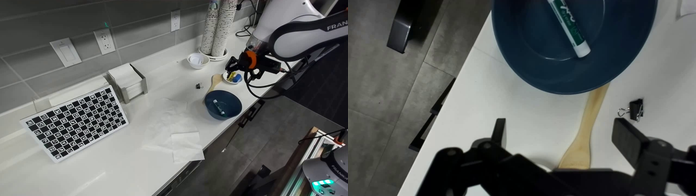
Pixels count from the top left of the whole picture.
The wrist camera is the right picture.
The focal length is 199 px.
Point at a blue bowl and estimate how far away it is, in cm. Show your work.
Pixel: (625, 52)
Edges: (499, 47), (642, 47)
Size in the image = 642 - 499 = 143 px
Real size ≈ 15.8 cm
Distance from the camera = focal length · real size / size in the image = 199 · 15.8 / 143 = 22.0 cm
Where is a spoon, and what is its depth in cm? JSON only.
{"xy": [589, 122], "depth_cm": 34.4}
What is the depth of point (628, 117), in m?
0.349
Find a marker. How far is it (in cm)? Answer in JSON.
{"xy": [569, 27], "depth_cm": 25.5}
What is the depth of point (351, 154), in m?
1.244
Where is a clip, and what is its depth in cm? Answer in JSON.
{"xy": [636, 108], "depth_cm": 33.3}
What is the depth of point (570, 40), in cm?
26.5
